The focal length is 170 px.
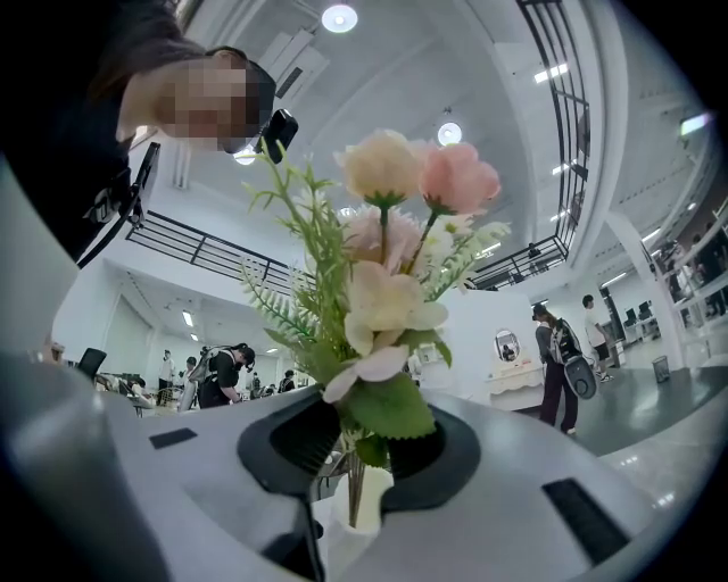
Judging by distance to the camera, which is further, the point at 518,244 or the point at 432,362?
the point at 518,244

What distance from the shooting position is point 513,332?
244.8cm

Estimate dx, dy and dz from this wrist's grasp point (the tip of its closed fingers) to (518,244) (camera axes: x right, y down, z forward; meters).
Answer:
(4.505, -1.526, 3.814)

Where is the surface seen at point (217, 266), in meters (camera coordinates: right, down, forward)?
(-2.847, -0.560, 2.731)

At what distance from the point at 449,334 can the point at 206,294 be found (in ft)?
15.115

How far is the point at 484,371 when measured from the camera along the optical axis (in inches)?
99.44

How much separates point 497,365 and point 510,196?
429.8 cm

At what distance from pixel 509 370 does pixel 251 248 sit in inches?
217.39

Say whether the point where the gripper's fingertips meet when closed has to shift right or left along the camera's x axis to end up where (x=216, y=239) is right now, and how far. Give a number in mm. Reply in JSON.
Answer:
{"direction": "left", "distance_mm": 3064}

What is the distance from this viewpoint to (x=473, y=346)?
9.079 feet

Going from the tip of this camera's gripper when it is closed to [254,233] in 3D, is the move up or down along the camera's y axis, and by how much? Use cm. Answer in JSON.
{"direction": "up", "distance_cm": 150.1}

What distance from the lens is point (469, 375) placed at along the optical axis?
264.8 centimetres

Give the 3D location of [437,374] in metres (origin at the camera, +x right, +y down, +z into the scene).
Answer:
(1.400, 1.518, 2.971)

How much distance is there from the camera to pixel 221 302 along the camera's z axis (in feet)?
8.981

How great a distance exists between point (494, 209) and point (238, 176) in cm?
697.2

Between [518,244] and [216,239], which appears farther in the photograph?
[518,244]

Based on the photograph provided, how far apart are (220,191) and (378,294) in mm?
5308

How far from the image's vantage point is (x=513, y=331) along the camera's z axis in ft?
8.050

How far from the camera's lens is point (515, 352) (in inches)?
91.11

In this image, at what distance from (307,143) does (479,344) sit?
208.71 inches

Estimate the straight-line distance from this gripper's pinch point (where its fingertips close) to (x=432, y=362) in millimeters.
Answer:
3517

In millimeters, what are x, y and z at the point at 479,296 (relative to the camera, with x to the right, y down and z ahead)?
(2259, 17, 3000)

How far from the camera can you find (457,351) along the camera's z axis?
2.897 m

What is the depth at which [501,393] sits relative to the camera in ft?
7.159
